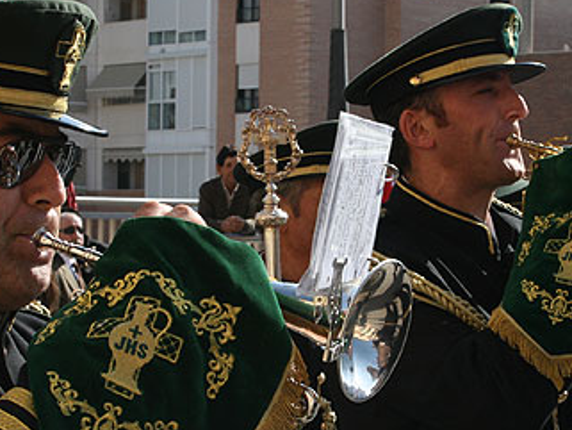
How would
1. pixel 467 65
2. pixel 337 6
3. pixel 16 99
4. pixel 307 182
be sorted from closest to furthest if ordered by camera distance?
pixel 16 99 < pixel 467 65 < pixel 307 182 < pixel 337 6

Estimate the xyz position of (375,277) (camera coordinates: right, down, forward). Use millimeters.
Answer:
(151, 106, 2498)

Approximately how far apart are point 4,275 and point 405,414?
135 centimetres

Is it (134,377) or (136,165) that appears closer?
(134,377)

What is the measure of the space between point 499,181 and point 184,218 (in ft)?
5.57

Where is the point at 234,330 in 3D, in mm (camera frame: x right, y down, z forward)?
(-76, 170, 2160)

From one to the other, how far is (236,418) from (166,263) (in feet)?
0.81

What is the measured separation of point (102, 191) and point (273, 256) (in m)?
47.9

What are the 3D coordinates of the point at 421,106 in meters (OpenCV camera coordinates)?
(0.35, -0.28, 3.83)

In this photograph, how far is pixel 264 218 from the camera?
9.05 ft

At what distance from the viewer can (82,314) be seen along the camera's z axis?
213 centimetres

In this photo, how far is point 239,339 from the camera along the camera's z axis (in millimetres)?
2164

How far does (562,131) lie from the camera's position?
43.1 metres

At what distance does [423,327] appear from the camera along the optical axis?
3456mm

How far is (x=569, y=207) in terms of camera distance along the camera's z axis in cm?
332

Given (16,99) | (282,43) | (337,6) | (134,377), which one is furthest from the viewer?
(282,43)

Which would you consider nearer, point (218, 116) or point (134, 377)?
point (134, 377)

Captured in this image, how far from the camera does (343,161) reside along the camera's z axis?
2363 millimetres

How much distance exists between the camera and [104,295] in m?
2.12

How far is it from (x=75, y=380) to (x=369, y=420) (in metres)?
1.58

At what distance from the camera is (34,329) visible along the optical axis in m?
2.80

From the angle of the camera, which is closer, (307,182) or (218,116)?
(307,182)

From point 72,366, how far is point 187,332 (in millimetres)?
171
